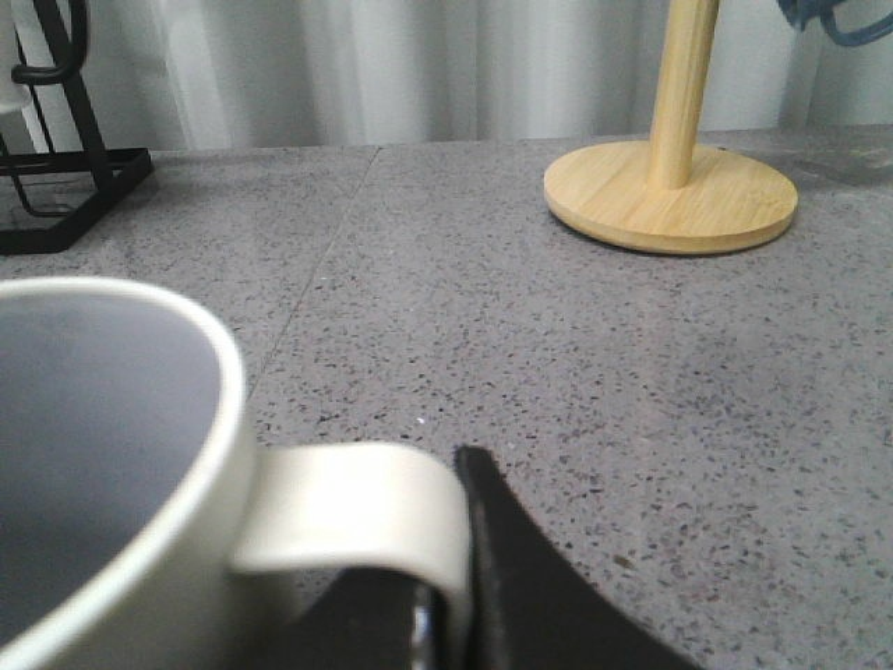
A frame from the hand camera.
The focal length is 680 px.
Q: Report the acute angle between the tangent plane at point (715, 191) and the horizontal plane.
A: 4 deg
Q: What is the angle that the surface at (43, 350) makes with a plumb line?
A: 4 deg
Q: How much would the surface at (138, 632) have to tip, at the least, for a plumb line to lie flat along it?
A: 7 deg
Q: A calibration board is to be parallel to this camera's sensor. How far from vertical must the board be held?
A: 32 deg
